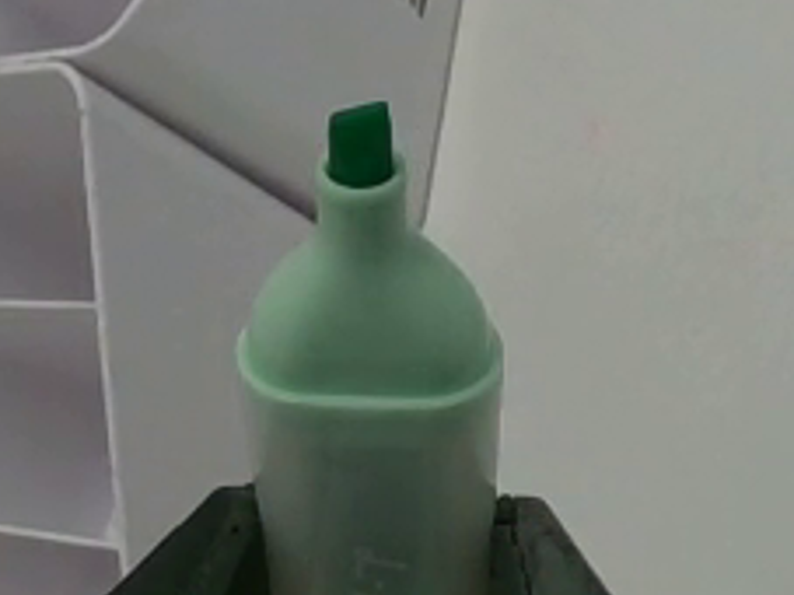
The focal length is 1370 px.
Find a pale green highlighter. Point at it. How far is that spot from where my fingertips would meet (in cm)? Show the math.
Where the fingertips would meet: at (375, 521), depth ~ 14.9 cm
Pale green highlighter: at (369, 344), depth ~ 11.8 cm
Ahead = object depth - fingertip depth = 11.8 - 14.9 = -3.1 cm
Right of the fingertips ~ 0.1 cm
Down from the fingertips ~ -1.9 cm
Straight-line distance = sqrt(ahead**2 + right**2 + down**2) = sqrt((-3.1)**2 + 0.1**2 + (-1.9)**2) = 3.6 cm
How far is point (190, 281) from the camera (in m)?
0.32
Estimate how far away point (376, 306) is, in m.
0.12
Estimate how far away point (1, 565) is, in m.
0.36
